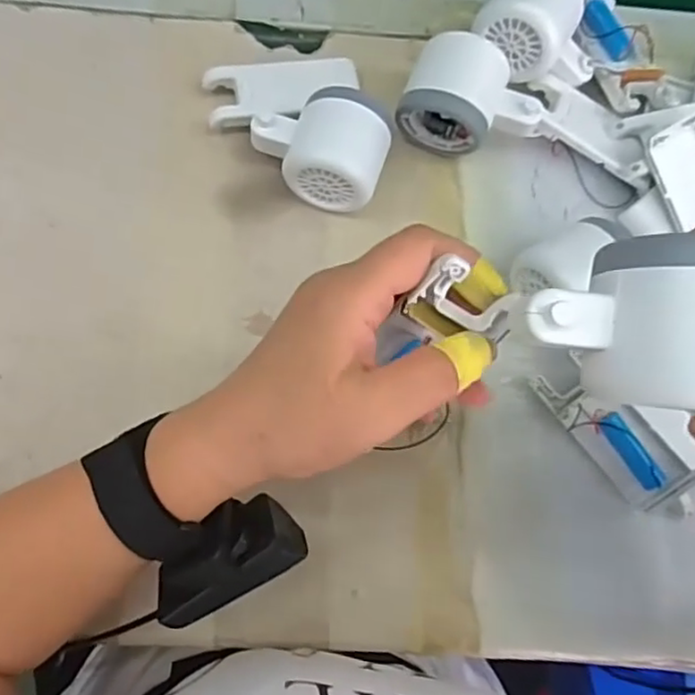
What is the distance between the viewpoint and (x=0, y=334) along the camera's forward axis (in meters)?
0.375

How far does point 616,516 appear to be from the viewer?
41.4cm

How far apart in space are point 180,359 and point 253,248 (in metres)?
0.087

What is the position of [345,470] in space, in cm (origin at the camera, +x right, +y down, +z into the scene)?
(-0.2, 7.6, 39.9)

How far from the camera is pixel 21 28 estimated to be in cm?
41.2

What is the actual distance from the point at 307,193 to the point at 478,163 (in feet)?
0.410

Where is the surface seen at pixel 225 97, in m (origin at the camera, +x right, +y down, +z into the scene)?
(-0.082, -0.167, 0.433)

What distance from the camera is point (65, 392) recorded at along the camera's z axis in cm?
37.7

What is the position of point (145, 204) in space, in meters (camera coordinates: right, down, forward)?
(-0.133, -0.094, 0.417)

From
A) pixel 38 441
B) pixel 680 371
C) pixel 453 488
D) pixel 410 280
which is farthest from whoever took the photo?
pixel 453 488

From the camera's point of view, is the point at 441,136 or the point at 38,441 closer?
the point at 38,441

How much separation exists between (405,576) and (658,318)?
0.760 feet

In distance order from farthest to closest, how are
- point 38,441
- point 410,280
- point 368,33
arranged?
point 368,33
point 38,441
point 410,280

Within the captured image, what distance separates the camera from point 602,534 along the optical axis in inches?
16.31

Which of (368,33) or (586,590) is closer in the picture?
(586,590)

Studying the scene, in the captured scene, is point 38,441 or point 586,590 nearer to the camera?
point 38,441

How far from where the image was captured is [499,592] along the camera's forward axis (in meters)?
0.403

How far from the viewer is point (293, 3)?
457 millimetres

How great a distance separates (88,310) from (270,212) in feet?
0.436

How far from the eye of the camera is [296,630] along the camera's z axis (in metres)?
0.382

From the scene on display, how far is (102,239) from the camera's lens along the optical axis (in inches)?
16.00

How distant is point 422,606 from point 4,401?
0.279m

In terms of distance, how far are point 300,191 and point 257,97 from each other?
0.223ft
